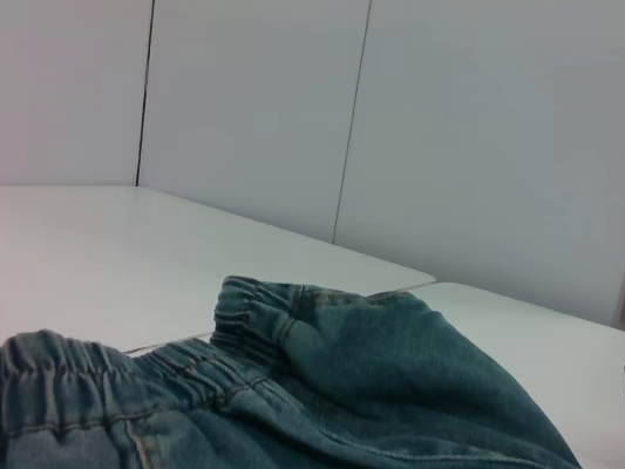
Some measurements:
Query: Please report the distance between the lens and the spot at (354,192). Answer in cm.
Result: about 98.9 centimeters
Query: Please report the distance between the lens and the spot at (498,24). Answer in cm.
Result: about 87.1 centimeters
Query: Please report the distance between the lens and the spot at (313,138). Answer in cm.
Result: about 102.3 centimeters
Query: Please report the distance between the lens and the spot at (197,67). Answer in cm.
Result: about 112.9 centimeters
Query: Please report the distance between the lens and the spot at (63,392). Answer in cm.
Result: about 27.3 centimeters
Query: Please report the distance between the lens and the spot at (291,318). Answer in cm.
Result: about 37.3 centimeters
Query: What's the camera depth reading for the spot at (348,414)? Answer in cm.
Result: about 35.7 centimeters
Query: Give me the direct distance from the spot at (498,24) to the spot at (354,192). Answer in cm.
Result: about 28.3 centimeters
